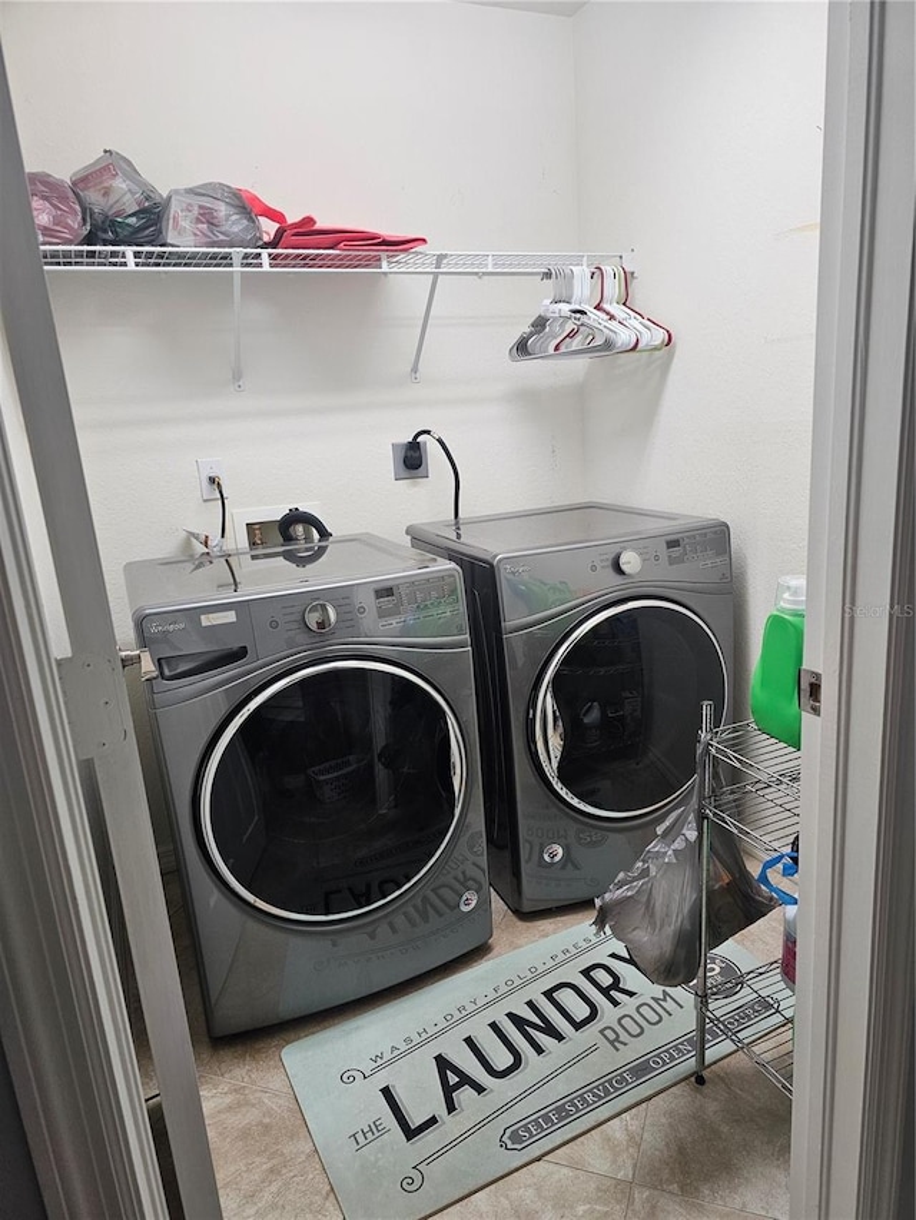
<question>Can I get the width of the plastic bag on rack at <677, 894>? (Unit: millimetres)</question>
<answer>309 millimetres.</answer>
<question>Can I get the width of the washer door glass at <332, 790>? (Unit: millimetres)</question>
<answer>520 millimetres.</answer>
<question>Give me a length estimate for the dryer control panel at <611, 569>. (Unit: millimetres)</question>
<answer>547 millimetres.</answer>
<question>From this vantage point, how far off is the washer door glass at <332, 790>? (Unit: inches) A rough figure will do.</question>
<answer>83 inches.</answer>
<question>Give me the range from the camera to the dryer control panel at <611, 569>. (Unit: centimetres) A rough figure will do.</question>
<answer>233 centimetres.</answer>
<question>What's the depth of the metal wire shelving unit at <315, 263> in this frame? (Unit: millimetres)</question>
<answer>2553 millimetres.</answer>
